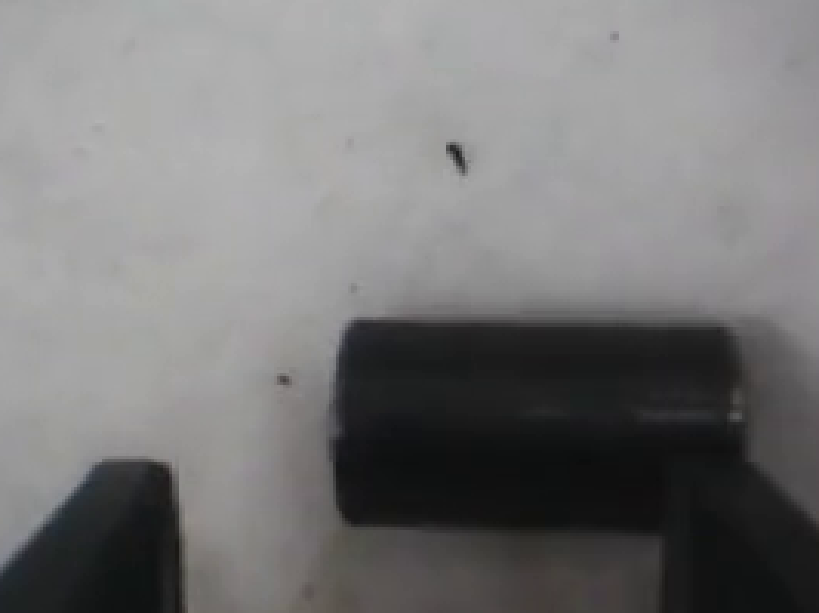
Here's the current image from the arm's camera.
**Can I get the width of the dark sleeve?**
1.7 cm

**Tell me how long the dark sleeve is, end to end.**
3.3 cm

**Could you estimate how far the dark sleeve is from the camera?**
12.2 cm

